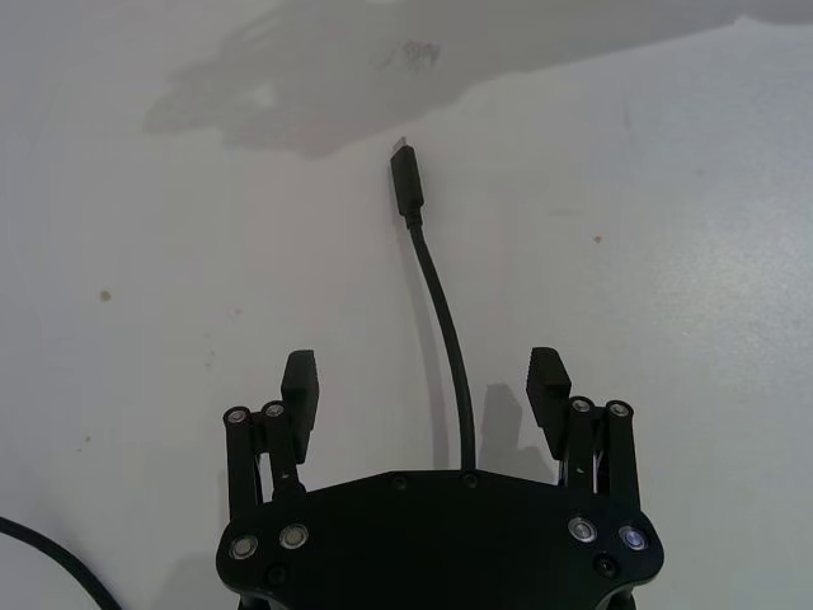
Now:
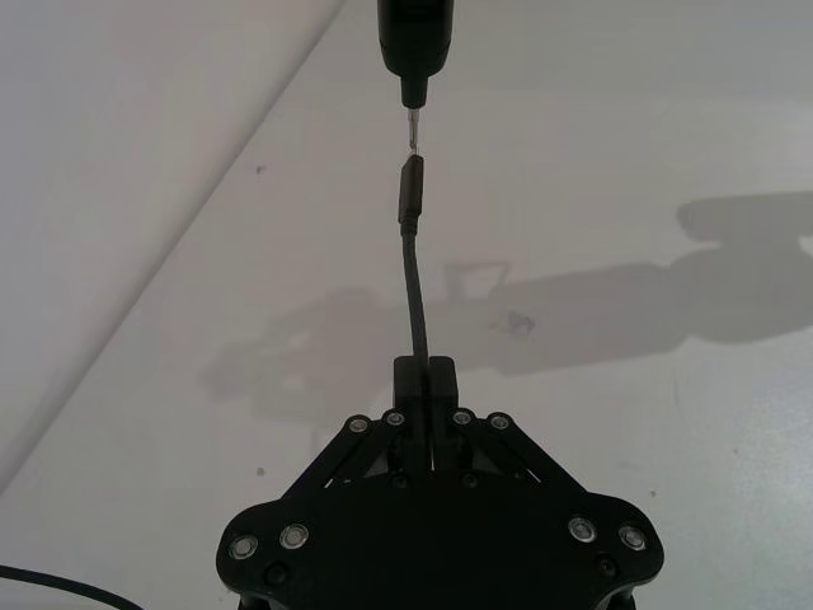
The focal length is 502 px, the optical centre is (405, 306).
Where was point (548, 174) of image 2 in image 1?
out of view
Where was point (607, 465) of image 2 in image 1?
[541, 214]
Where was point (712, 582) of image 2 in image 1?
[670, 329]
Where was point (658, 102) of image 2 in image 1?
out of view
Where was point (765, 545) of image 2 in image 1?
[733, 279]
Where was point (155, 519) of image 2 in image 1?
out of view
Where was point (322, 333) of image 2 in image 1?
[152, 102]
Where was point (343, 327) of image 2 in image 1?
[181, 90]
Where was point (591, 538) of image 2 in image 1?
on the gripper
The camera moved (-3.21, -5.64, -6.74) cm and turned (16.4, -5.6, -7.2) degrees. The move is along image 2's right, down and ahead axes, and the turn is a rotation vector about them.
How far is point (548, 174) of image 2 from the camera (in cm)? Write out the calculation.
Same point in image 1: out of view, so can't triangulate
Estimated depth: about 40.7 cm
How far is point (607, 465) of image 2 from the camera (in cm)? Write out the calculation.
Same point in image 1: (541, 214)
Lens distortion: small
With the camera's turn undone = (541, 214) rotated by (-16.4, 5.6, 7.2) degrees = (596, 379)
Shift in y = 379 - 465 = -86 px
Pixels from centre = 379 - 306 = 73 px
Depth = (focal length * move down - pixels from centre * move ahead) / shift = (502 * (-5.64) - 73 * (-6.74)) / (-86) = (-2831.28 - (-492.02)) / (-86) = -2339.26 / (-86) = 27.2 cm
